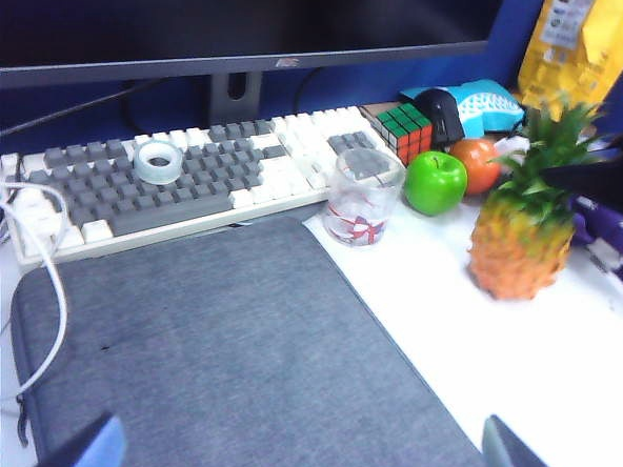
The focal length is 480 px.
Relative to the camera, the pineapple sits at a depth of 48.9 cm.
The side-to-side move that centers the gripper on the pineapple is 18.6 cm right.
